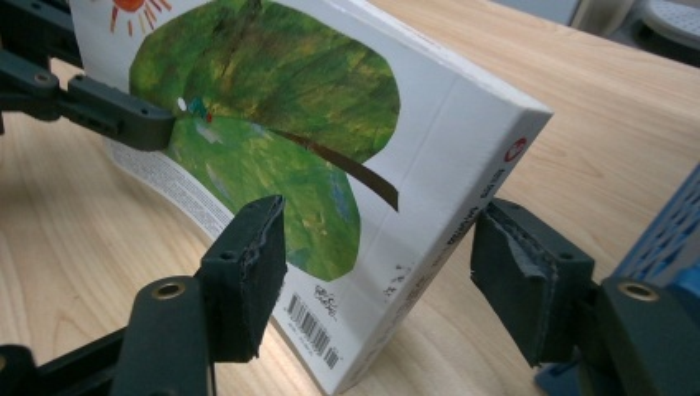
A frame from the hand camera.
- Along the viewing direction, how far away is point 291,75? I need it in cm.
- Estimated at 9.5 centimetres.
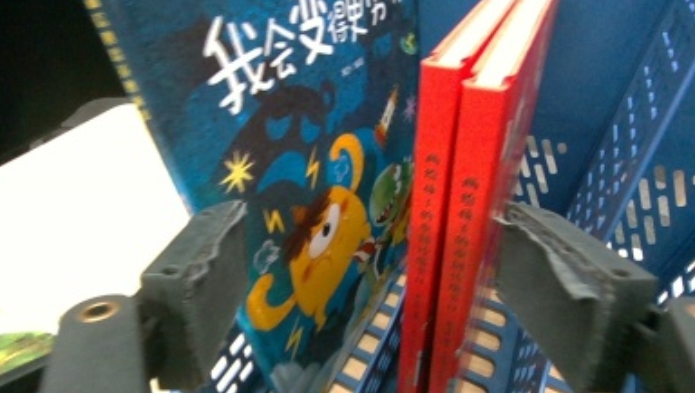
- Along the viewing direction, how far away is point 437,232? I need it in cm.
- Estimated at 14.1 centimetres.
